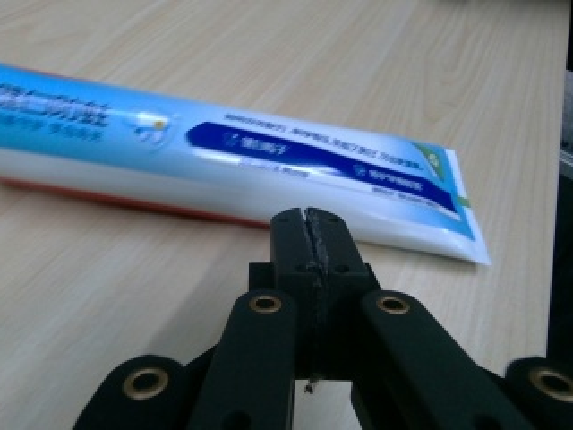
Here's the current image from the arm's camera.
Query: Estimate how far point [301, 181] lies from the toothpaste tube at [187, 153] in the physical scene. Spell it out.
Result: four centimetres
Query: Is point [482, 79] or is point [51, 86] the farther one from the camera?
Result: point [482, 79]
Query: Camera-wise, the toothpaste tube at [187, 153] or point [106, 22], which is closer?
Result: the toothpaste tube at [187, 153]
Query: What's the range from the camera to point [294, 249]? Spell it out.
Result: nine centimetres
